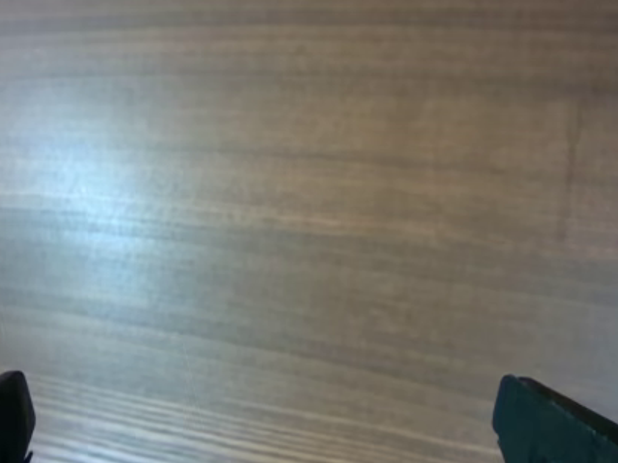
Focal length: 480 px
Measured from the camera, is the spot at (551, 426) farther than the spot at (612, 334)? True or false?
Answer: false
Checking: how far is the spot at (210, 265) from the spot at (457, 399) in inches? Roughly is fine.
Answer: 7 inches
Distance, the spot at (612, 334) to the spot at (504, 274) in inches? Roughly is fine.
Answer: 3 inches
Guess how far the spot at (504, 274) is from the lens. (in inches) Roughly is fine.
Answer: 12 inches
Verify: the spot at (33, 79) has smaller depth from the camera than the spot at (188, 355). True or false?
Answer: false
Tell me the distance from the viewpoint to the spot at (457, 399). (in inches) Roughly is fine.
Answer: 12 inches
